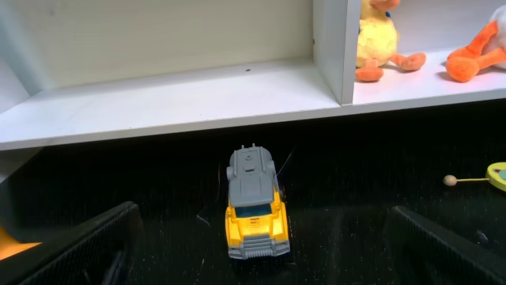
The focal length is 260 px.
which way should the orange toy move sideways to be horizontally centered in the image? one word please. left
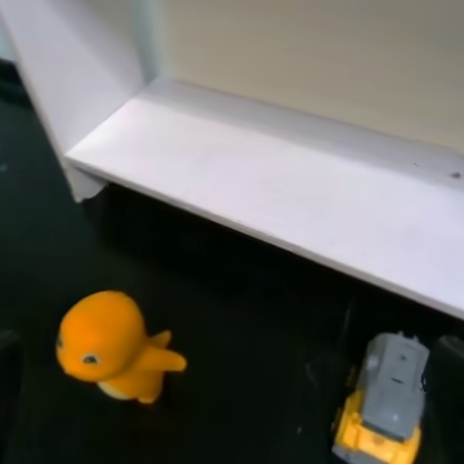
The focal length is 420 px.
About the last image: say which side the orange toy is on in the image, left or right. left
